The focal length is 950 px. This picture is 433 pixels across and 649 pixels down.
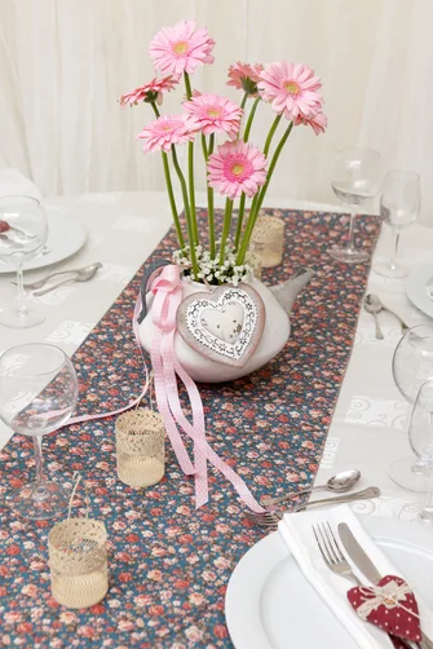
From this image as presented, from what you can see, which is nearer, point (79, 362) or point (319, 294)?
point (79, 362)

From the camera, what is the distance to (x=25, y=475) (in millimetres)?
1213

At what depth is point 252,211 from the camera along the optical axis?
1421 millimetres

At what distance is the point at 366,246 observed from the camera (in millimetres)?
1963

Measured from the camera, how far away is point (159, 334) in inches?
54.8

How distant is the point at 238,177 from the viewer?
133cm

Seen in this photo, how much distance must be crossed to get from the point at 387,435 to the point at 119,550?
44cm

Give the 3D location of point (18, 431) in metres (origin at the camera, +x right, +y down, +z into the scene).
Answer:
(-0.24, 0.13, 1.15)

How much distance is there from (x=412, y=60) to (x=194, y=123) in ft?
5.58

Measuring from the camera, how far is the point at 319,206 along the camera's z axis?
218 cm

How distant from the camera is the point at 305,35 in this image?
2.91m

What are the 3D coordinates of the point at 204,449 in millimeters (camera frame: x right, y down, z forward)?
(-16, 166, 1263)

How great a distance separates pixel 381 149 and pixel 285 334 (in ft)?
5.43

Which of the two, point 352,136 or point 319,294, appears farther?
point 352,136

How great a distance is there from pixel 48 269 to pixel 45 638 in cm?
97

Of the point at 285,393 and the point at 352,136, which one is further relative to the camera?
the point at 352,136

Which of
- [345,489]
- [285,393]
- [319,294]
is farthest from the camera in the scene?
[319,294]

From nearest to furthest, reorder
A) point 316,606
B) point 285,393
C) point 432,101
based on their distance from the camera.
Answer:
point 316,606 < point 285,393 < point 432,101

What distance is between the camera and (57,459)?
1.25m

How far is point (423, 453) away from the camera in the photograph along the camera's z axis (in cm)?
111

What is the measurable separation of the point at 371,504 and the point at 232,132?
1.75 feet

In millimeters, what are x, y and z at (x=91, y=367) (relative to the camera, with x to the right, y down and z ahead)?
(-196, 68, 1478)

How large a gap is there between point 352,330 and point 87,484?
61 centimetres
